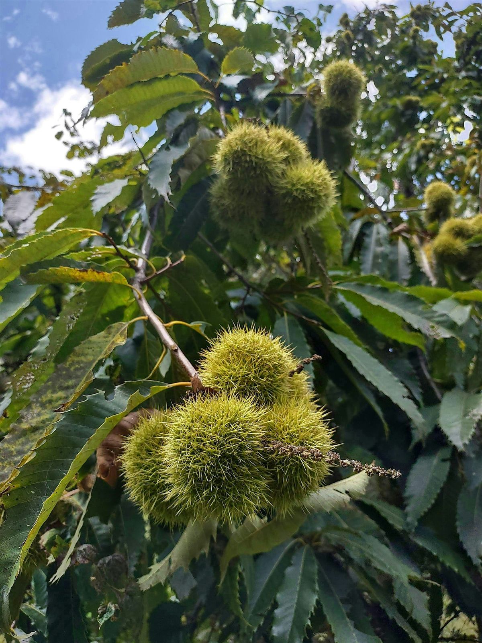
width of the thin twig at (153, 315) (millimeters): 6
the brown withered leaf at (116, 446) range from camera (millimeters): 347
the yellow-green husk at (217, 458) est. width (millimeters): 69
